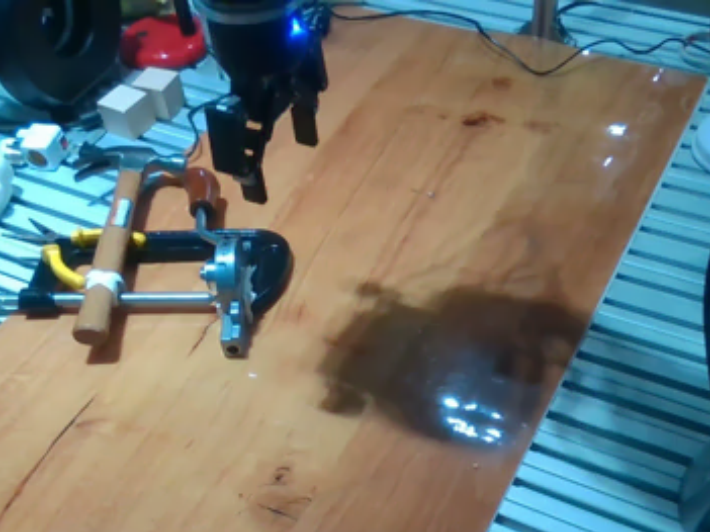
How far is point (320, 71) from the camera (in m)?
0.821
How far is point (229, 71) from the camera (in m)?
0.732
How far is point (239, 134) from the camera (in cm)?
73.7
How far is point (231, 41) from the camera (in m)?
0.709
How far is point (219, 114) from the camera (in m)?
0.726
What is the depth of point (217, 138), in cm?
74.2
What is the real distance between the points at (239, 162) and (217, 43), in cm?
9.2
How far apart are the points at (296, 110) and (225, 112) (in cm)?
12.7
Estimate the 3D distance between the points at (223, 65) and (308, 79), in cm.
11.9
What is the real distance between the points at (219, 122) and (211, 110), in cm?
1.1
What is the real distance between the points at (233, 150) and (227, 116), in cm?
2.9
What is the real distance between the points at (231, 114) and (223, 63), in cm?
4.3
